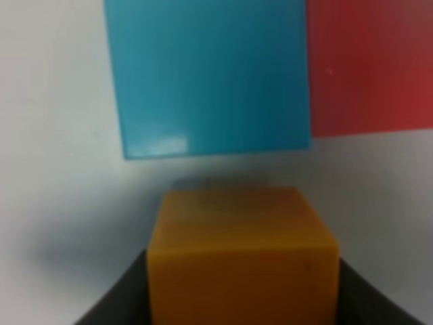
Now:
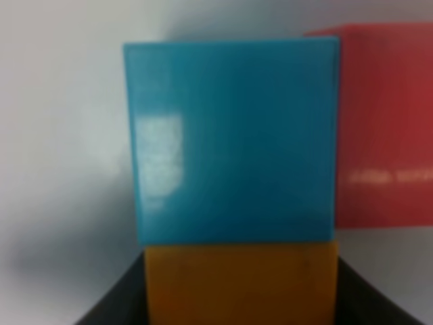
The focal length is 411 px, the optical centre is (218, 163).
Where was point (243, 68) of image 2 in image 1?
out of view
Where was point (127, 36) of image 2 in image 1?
out of view
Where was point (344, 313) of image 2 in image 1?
on the gripper
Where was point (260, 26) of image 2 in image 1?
out of view
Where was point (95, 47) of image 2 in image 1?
out of view
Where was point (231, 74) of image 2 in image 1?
out of view
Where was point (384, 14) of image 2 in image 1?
out of view
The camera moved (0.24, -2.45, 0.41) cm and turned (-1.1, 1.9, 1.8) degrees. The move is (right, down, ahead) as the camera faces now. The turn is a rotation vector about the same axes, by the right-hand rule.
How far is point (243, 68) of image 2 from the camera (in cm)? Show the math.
In image 1: out of view, so can't triangulate
Estimated depth ≈ 7.7 cm
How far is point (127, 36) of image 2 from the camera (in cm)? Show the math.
In image 1: out of view, so can't triangulate
Estimated depth ≈ 11.5 cm
